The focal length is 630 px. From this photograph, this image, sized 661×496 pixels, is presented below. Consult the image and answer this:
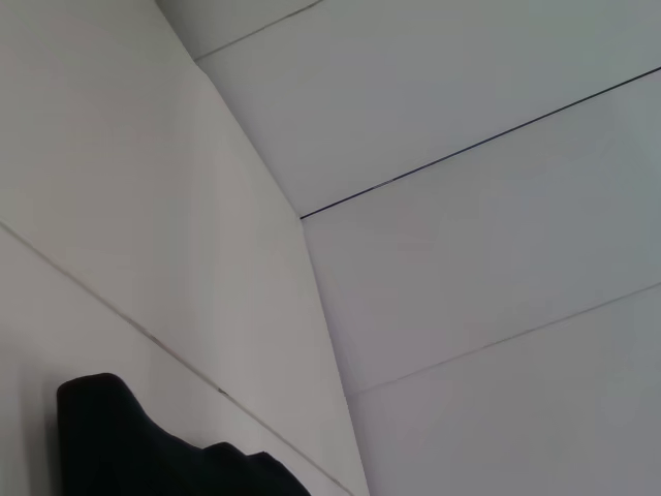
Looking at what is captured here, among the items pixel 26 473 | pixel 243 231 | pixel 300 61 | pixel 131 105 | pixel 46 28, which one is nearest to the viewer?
pixel 26 473

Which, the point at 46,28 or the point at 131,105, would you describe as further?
the point at 131,105

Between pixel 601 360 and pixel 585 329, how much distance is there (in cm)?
5.3

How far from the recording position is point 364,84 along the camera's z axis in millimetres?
1063

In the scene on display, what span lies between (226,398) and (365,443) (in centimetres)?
48.1

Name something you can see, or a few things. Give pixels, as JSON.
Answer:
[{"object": "shirt", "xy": [156, 448]}]

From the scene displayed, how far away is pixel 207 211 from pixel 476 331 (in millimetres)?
511

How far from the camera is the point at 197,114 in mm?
831

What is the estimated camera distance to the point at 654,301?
3.080 ft

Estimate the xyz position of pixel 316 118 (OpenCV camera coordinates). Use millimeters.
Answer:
(-12, -232, 1092)

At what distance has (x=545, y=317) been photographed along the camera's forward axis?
98.2 cm

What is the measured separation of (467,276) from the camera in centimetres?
106.8

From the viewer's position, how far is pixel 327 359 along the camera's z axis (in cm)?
101.2

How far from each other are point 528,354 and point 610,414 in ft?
0.454

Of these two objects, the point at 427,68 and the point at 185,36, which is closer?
the point at 185,36

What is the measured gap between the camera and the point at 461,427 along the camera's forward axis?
94.1 centimetres

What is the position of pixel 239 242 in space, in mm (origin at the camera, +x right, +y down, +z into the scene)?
(-105, -12, 783)

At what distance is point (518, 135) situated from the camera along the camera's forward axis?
3.883 ft
